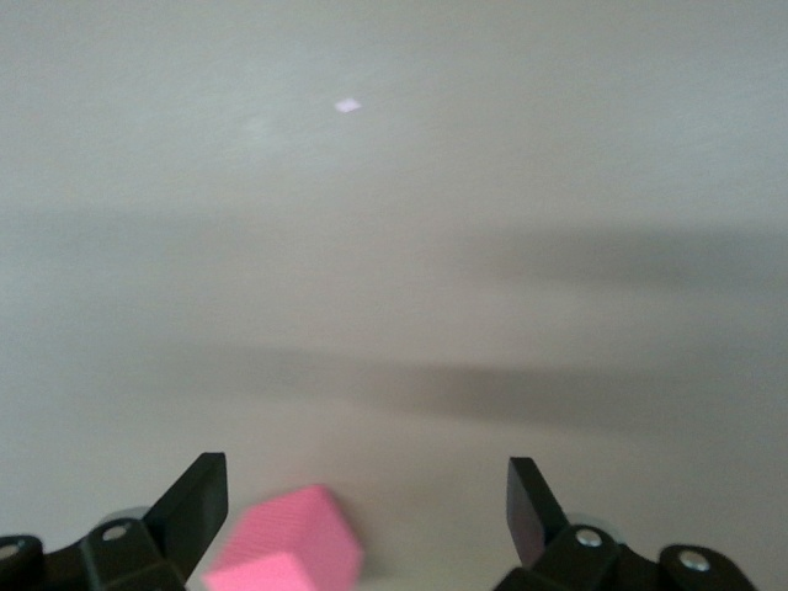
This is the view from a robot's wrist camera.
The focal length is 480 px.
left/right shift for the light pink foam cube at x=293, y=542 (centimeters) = left by 4.8
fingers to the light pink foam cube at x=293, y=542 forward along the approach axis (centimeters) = 9.3
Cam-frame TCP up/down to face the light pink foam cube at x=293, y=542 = down
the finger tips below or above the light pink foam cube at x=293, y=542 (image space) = above
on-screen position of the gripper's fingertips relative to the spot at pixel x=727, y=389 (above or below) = below
